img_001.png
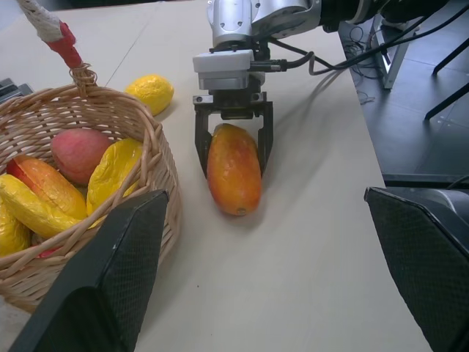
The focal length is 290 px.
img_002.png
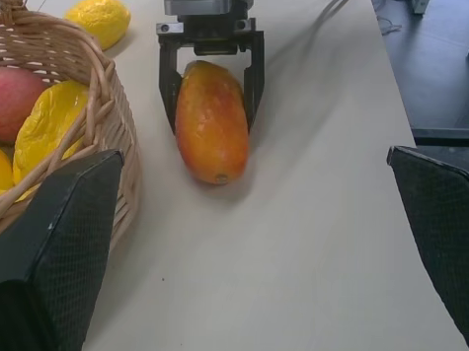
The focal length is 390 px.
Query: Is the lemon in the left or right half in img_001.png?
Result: left
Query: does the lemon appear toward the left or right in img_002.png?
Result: left
